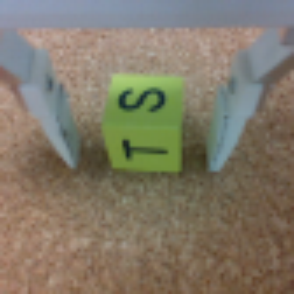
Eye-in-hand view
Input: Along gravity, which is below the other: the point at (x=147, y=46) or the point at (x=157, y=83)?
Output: The point at (x=147, y=46)
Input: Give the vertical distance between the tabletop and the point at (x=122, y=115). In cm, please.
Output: 3.0 cm
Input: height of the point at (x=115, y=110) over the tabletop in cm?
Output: 3.1 cm
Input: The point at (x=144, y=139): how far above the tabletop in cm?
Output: 1.9 cm
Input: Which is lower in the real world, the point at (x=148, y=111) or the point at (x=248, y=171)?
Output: The point at (x=248, y=171)
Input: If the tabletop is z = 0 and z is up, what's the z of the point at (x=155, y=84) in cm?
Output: 3.3 cm
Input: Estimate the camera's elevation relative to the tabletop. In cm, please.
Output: 15.3 cm
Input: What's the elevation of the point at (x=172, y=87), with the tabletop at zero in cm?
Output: 3.3 cm
